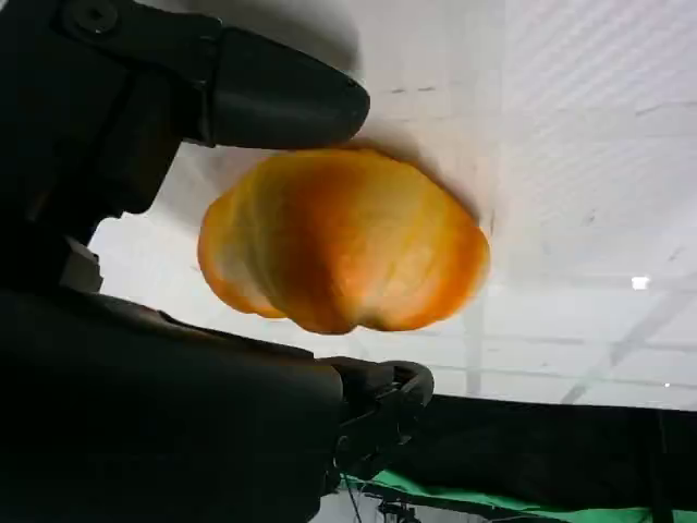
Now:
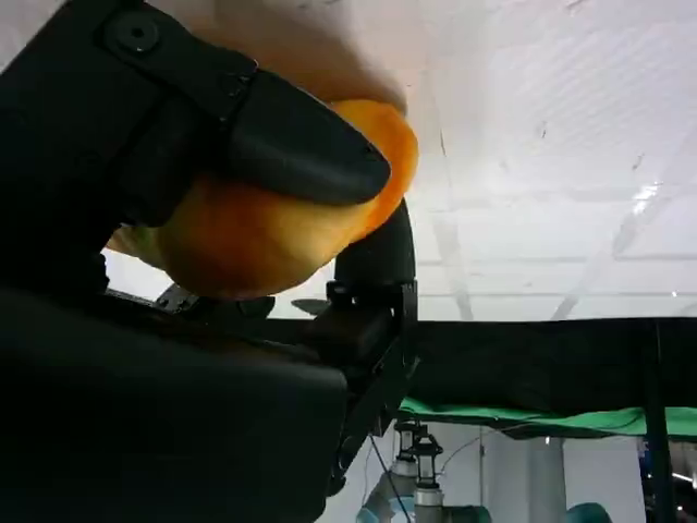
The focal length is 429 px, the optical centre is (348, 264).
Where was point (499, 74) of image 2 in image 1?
[561, 165]
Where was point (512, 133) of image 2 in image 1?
[561, 218]
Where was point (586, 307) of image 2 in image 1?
[595, 393]
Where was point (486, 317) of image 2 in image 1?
[492, 396]
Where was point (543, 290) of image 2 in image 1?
[558, 372]
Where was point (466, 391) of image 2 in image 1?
[462, 474]
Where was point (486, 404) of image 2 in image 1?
[483, 491]
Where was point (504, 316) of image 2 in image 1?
[512, 396]
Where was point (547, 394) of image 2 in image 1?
[547, 484]
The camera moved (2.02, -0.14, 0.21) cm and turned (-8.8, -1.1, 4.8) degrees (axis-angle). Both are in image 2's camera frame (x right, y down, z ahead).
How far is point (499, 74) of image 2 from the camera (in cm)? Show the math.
In image 1: (561, 165)
Lens distortion: small
With the camera's turn undone = (561, 165) rotated by (8.8, 1.1, -4.8) degrees = (571, 72)
Parallax in x = 571 - 499 = 72 px
Pixels from centre = 571 - 348 = 223 px
Depth = (focal length · move right - pixels from centre · move ahead) / parallax = (429 · 2.02 - 223 · 0.21) / 72 = (866.58 - 46.83) / 72 = 819.75 / 72 = 11.4 cm
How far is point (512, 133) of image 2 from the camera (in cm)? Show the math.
In image 1: (561, 218)
Lens distortion: small
With the camera's turn undone = (561, 218) rotated by (8.8, 1.1, -4.8) degrees = (571, 130)
Parallax in x = 571 - 512 = 59 px
Pixels from centre = 571 - 348 = 223 px
Depth = (focal length · move right - pixels from centre · move ahead) / parallax = (429 · 2.02 - 223 · 0.21) / 59 = (866.58 - 46.83) / 59 = 819.75 / 59 = 13.9 cm
